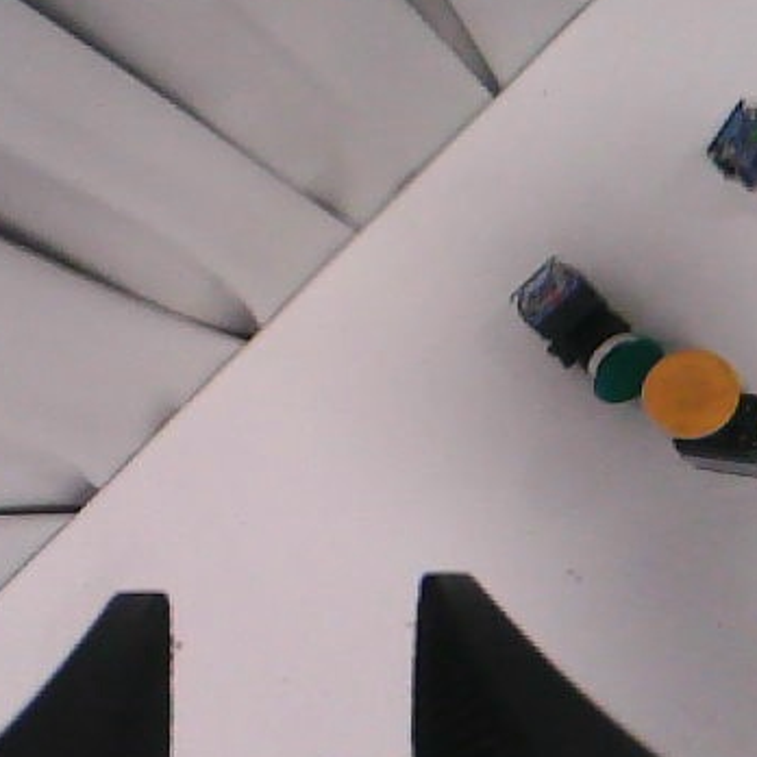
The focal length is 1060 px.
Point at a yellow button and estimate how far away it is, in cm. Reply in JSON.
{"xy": [692, 390], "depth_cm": 43.9}
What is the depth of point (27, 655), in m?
0.691
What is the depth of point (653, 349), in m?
0.508
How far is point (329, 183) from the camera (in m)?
0.630
